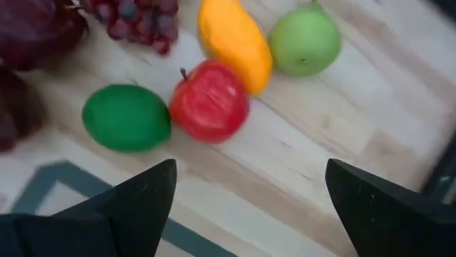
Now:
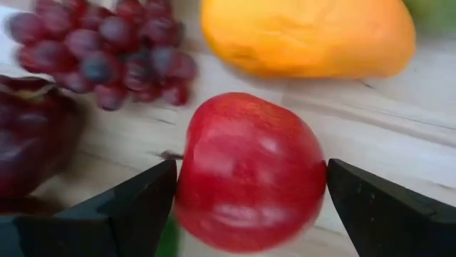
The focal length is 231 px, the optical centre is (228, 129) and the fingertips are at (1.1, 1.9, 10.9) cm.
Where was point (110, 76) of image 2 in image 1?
[132, 18]
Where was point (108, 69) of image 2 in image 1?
[134, 13]
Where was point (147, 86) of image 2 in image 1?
[148, 33]
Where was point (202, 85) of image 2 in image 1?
[177, 48]
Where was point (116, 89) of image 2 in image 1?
[130, 27]
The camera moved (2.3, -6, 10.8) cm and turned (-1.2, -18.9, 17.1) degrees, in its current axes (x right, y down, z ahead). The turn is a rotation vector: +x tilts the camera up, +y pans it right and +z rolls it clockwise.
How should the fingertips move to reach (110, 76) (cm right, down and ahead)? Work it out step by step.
In image 1: (132, 18)
Lens distortion: small
With the camera's turn undone = (132, 18) rotated by (1.2, 18.9, -17.1) degrees = (186, 43)
Disparity in x = 186 − 110 = 76 px
Pixels from centre = 186 − 228 = -42 px
Depth = (focal length × move right − pixels from centre × move ahead) ÷ disparity = (231 × 2.3 − (-42) × 10.8) ÷ 76 = (531.3 − (-453.6)) ÷ 76 = 984.9 ÷ 76 = 13.0 cm
Right of the camera = (x − centre x) × depth ÷ focal length = (110 − 228) × 13.0 ÷ 231 = -6.6 cm
Down from the camera = (y − centre y) × depth ÷ focal length = (76 − 129) × 13.0 ÷ 231 = -3.0 cm
From the fingertips = (right, down, depth) − fingertips = (-6.6, -3.0, 13.0) − (1.1, 1.9, 10.9) = (-7.7, -4.9, 2.1) cm
Would closing now pinch that exact spot? no
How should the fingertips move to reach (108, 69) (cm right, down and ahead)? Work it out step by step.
In image 1: (134, 13)
Lens distortion: small
With the camera's turn undone = (134, 13) rotated by (1.2, 18.9, -17.1) degrees = (186, 37)
Disparity in x = 186 − 108 = 78 px
Pixels from centre = 186 − 228 = -42 px
Depth = (focal length × move right − pixels from centre × move ahead) ÷ disparity = (231 × 2.3 − (-42) × 10.8) ÷ 78 = (531.3 − (-453.6)) ÷ 78 = 984.9 ÷ 78 = 12.6 cm
Right of the camera = (x − centre x) × depth ÷ focal length = (108 − 228) × 12.6 ÷ 231 = -6.5 cm
Down from the camera = (y − centre y) × depth ÷ focal length = (69 − 129) × 12.6 ÷ 231 = -3.3 cm
From the fingertips = (right, down, depth) − fingertips = (-6.5, -3.3, 12.6) − (1.1, 1.9, 10.9) = (-7.6, -5.2, 1.7) cm
Would closing now pinch that exact spot? no
